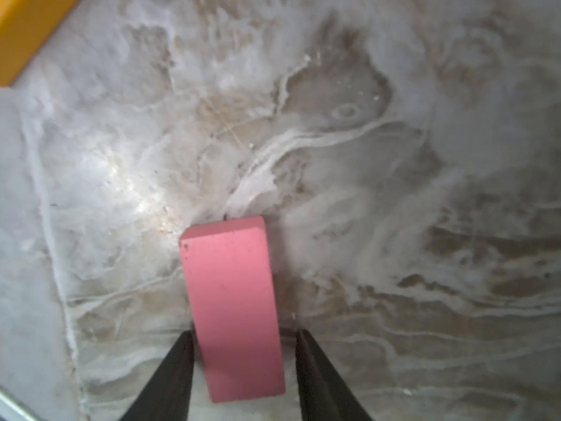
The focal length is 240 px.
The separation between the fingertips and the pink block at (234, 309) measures 1 inch.
